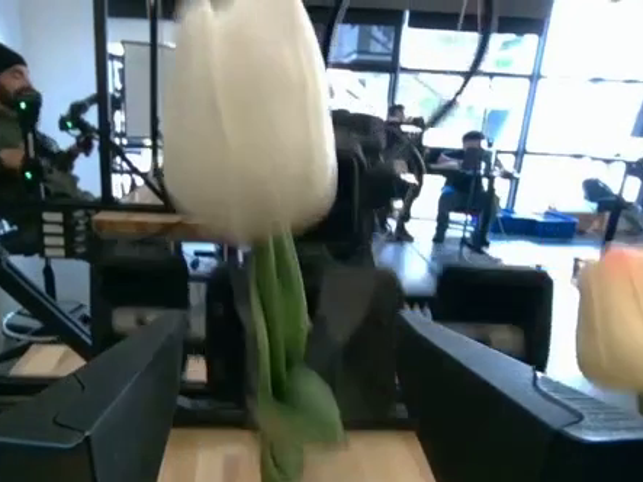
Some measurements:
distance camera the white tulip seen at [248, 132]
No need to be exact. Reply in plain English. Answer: Maybe 97 millimeters.
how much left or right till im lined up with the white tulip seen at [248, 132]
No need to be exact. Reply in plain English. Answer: Looks like 12 millimeters left.
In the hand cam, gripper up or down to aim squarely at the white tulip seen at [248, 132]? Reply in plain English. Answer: Move the hand up.
